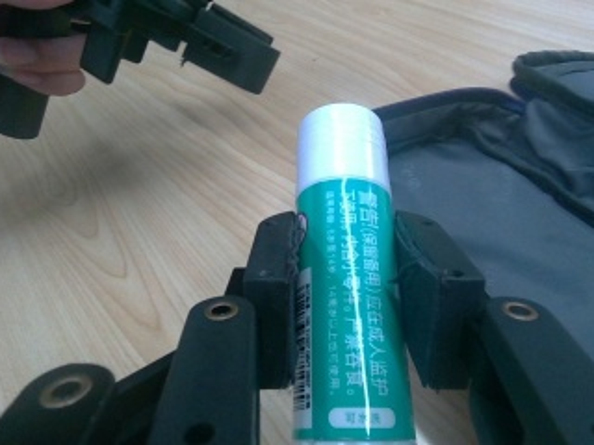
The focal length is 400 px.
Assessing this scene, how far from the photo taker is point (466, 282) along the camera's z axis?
2.76 inches

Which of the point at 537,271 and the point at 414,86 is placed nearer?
the point at 537,271

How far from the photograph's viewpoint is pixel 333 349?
0.256 feet

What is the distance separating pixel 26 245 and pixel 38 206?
3.1 cm

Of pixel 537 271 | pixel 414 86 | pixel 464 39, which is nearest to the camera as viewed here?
pixel 537 271

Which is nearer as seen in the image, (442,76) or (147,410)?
(147,410)

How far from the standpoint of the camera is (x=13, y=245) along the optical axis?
0.779ft

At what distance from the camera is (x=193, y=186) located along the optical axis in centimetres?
24.8

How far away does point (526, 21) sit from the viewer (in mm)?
321

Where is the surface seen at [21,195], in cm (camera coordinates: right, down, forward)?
(-17.7, -1.7, 26.5)

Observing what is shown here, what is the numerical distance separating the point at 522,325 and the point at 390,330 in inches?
1.00

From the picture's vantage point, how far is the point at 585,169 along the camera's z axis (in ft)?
0.633

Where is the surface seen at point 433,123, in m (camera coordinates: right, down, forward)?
(0.074, -0.054, 0.217)

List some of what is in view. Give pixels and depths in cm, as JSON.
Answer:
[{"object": "green glue stick", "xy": [344, 269], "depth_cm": 8.6}, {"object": "open grey pencil case", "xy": [568, 223], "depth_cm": 18.5}]

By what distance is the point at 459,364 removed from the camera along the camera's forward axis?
0.074 m

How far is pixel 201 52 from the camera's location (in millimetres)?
182

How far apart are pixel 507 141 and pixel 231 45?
0.156m

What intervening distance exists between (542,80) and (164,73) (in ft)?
0.924
